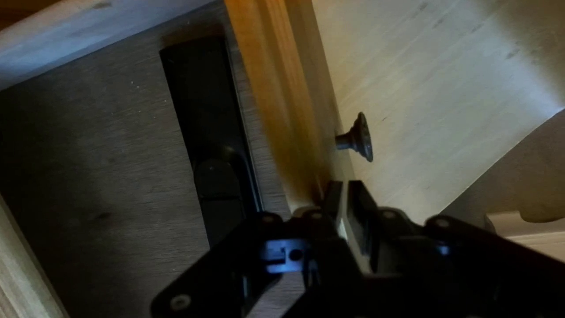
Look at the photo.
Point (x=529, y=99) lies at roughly 373 mm from the camera.
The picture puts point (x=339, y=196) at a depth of 147 mm.
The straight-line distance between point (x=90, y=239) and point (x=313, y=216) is 292 mm.
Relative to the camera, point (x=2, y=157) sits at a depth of 317 mm.
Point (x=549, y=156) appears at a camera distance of 763 mm.
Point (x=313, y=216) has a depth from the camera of 129 mm.
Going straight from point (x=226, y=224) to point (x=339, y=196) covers 123 mm.
